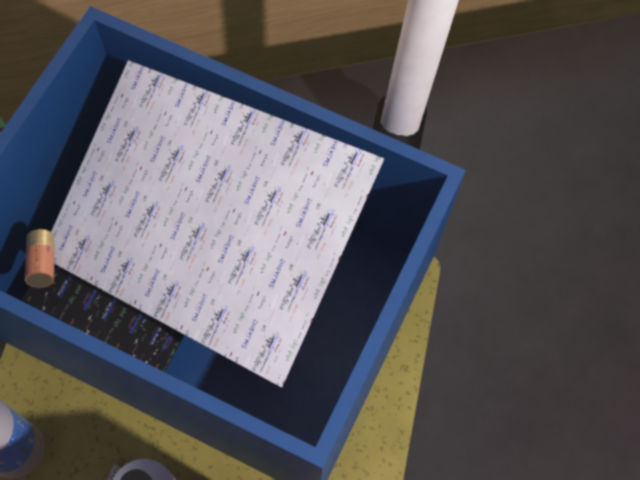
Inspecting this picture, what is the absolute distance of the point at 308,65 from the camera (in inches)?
60.09

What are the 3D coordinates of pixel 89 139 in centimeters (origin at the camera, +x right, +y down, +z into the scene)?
(-25.1, -10.9, 102.8)

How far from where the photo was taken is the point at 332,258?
2.610ft

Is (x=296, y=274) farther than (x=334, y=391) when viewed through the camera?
No

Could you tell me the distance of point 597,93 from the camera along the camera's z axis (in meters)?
1.159

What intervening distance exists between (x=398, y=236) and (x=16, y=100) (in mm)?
709

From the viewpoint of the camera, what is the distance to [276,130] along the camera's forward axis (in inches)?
33.15

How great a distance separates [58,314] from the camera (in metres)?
0.937

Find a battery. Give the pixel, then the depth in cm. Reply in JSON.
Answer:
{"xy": [39, 258], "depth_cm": 88.6}

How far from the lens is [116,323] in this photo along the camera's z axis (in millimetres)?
913

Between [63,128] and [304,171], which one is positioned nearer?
[304,171]

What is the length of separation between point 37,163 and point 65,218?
0.066 m

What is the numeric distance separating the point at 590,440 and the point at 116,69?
0.636 meters

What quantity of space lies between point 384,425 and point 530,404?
15.9 cm

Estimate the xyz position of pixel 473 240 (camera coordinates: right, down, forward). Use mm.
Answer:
(176, 1, 1083)

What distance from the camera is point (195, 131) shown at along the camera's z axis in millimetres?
878

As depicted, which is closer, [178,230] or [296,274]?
[296,274]

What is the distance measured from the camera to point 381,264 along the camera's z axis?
3.490ft
